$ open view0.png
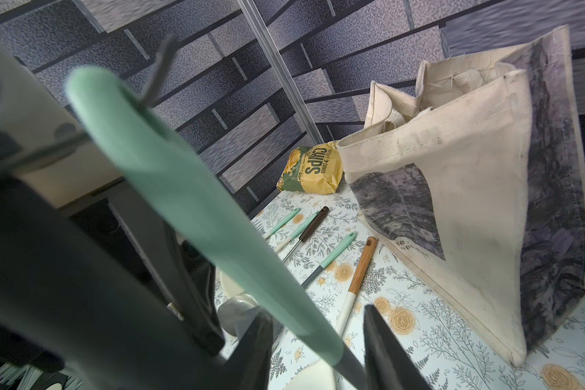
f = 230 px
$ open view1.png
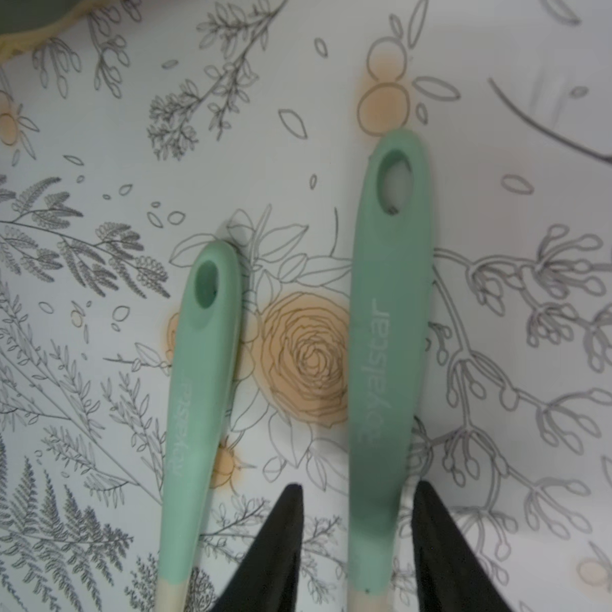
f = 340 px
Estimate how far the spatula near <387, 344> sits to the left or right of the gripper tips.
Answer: 0.9 cm to the right
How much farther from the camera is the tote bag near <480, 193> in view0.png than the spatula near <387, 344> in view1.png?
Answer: 14.9 cm
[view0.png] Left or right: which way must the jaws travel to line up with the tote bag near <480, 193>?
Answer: right
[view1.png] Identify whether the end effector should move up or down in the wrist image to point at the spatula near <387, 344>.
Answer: up
